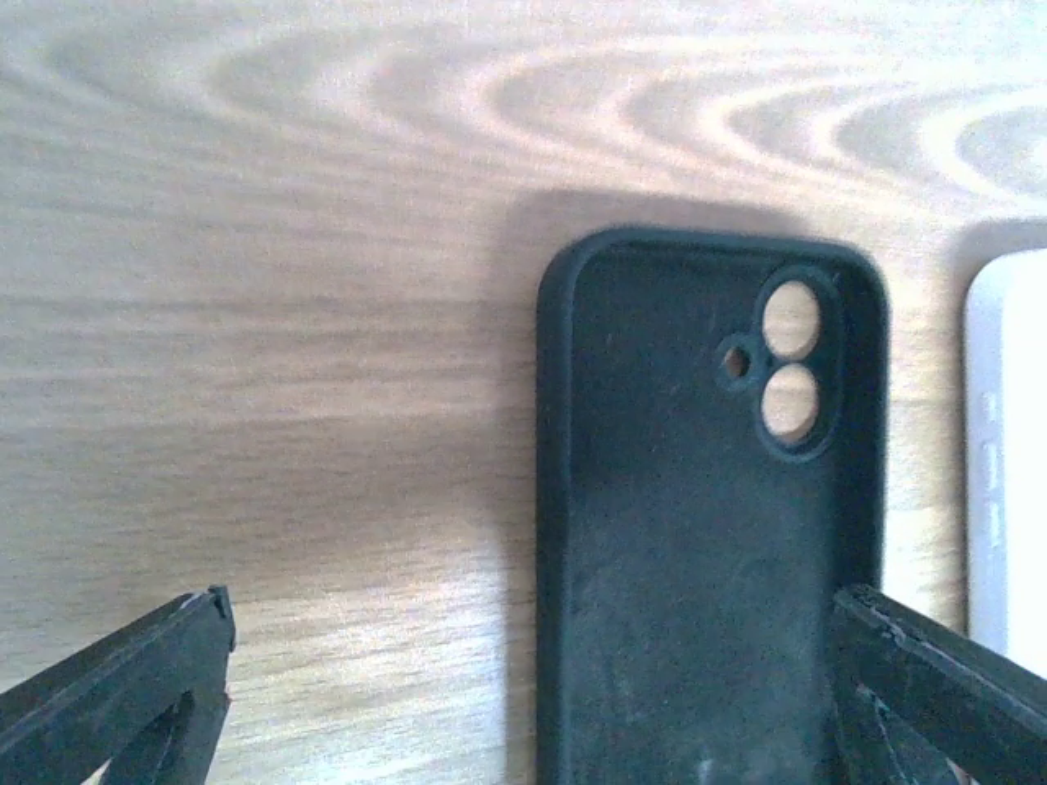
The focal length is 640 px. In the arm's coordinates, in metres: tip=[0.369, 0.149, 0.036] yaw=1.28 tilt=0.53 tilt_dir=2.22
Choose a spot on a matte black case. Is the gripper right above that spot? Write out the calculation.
Matte black case: at (704, 540)
Spot straight below the gripper: (482, 580)
Error right in the image ≈ 0.047 m
Error up in the image ≈ 0.004 m
Image right, in the arm's axes = (cos(yaw), sin(yaw)) = (cos(1.28), sin(1.28)) = (0.287, 0.958)
Image up, in the arm's axes = (-sin(yaw), cos(yaw)) = (-0.958, 0.287)
Move = error right · image right + error up · image up = 0.047 · (0.287, 0.958) + 0.004 · (-0.958, 0.287) = (0.010, 0.046) m
Target = tip + move = (0.369, 0.149) + (0.010, 0.046) = (0.379, 0.195) m
Length of the move = √(0.010² + 0.046²) = 0.047 m
Lined up (within 0.02 m)? 0.047 ≥ 0.02, so no
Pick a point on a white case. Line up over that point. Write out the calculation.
White case: at (1006, 458)
Spot straight below the gripper: (482, 580)
Error right in the image ≈ 0.128 m
Error up in the image ≈ 0.016 m
Image right, in the arm's axes = (cos(yaw), sin(yaw)) = (cos(1.28), sin(1.28)) = (0.287, 0.958)
Image up, in the arm's axes = (-sin(yaw), cos(yaw)) = (-0.958, 0.287)
Move = error right · image right + error up · image up = 0.128 · (0.287, 0.958) + 0.016 · (-0.958, 0.287) = (0.021, 0.127) m
Target = tip + move = (0.369, 0.149) + (0.021, 0.127) = (0.390, 0.276) m
Length of the move = √(0.021² + 0.127²) = 0.129 m
Already lined up (within 0.02 m)? 0.129 ≥ 0.02, so no
